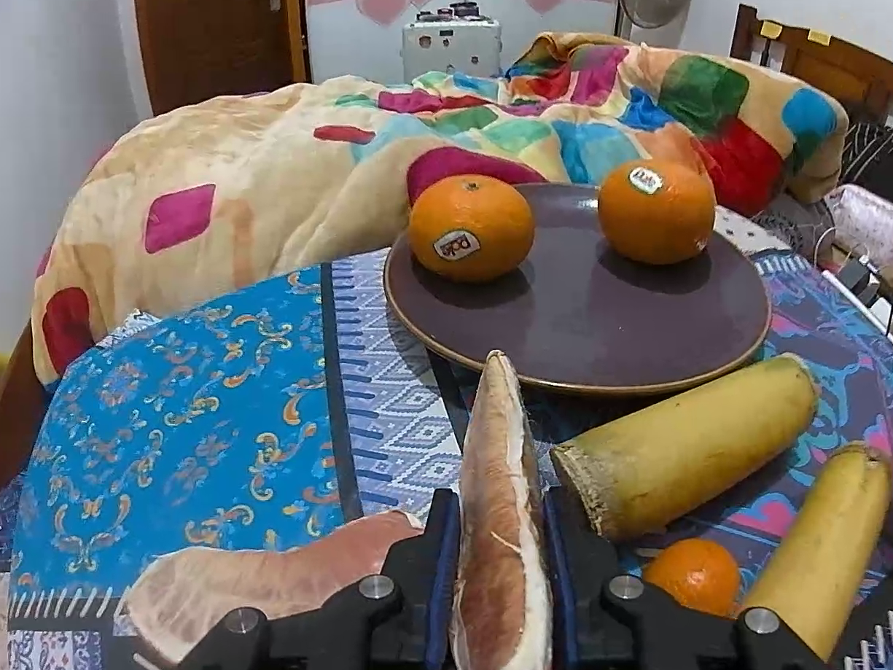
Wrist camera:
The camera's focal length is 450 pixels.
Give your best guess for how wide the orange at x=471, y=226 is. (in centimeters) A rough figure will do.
approx. 6 centimeters
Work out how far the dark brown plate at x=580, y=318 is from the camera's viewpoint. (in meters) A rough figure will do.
approx. 0.20 meters
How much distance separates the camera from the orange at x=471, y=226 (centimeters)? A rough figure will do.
approx. 19 centimeters
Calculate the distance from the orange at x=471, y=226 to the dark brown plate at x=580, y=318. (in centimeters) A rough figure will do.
approx. 6 centimeters
